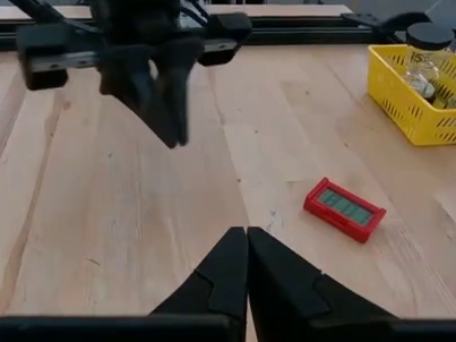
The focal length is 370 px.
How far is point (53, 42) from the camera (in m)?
0.240
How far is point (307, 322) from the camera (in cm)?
5.7
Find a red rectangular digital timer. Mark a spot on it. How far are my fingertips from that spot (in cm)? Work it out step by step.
Where the fingertips would meet: pixel (243, 241), depth ≈ 10.9 cm
Red rectangular digital timer: pixel (344, 210), depth ≈ 32.7 cm
Ahead = object depth - fingertip depth = 32.7 - 10.9 = 21.8 cm
Right of the fingertips ≈ 11.1 cm
Down from the fingertips ≈ 0.9 cm
Total distance = sqrt(ahead^2 + right^2 + down^2) = sqrt(21.8^2 + 11.1^2 + 0.9^2) = 24.5 cm
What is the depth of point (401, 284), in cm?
28.8
